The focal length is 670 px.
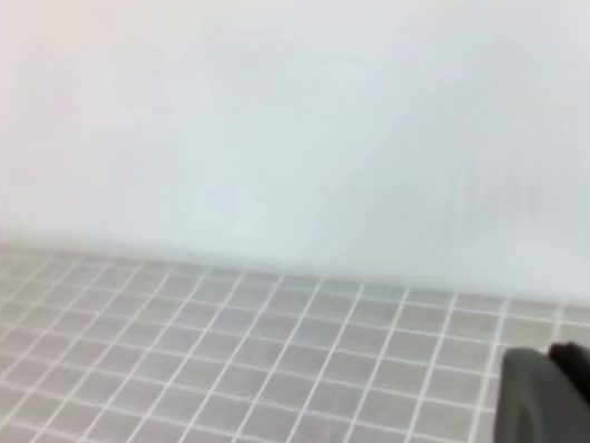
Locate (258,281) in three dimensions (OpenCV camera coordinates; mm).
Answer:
(-43, 72, 805)

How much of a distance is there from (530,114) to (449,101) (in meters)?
0.07

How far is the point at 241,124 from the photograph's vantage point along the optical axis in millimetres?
703

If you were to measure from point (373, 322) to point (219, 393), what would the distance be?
177 mm

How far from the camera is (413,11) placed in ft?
1.88

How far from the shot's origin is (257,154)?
2.351 ft

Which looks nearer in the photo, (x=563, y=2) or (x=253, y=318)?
(x=563, y=2)

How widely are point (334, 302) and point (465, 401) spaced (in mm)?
198

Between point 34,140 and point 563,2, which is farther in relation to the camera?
point 34,140

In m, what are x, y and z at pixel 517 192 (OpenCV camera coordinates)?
(0.204, -0.026, 0.629)

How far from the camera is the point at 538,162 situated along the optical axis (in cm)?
60.5

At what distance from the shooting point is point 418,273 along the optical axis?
0.72 m

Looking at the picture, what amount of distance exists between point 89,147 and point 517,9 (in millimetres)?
496

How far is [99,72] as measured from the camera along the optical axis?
73.4 centimetres

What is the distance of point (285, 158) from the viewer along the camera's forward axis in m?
0.71

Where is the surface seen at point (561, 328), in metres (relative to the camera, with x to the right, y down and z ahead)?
(0.256, 0.103, 0.653)

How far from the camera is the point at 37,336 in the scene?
2.582 ft

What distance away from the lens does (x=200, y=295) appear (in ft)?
2.63

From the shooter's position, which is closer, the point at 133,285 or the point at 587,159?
the point at 587,159

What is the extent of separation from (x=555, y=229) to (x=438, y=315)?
14.3 cm

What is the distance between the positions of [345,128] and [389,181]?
0.07 metres
